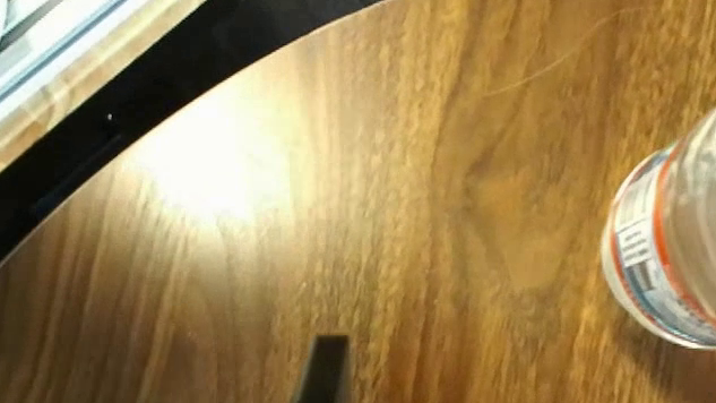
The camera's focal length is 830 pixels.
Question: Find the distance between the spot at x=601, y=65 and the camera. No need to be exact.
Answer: The camera is 0.30 meters from the spot at x=601, y=65.

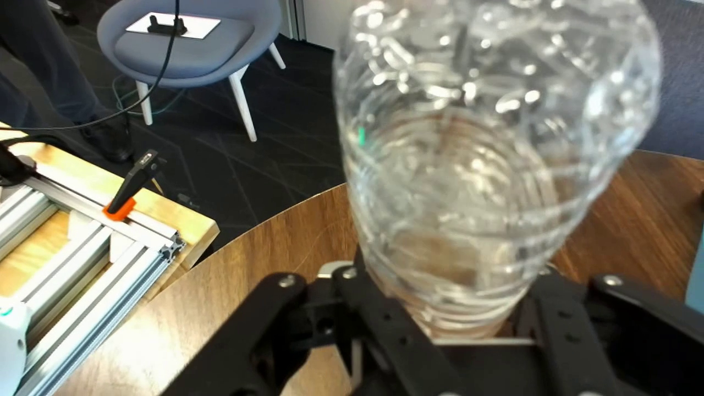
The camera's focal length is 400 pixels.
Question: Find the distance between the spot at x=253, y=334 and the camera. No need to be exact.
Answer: The camera is 0.10 meters from the spot at x=253, y=334.

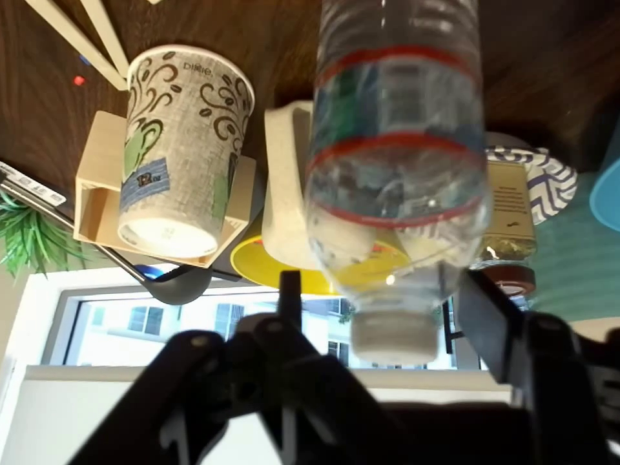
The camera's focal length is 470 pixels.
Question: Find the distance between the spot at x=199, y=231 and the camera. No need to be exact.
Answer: The camera is 0.28 meters from the spot at x=199, y=231.

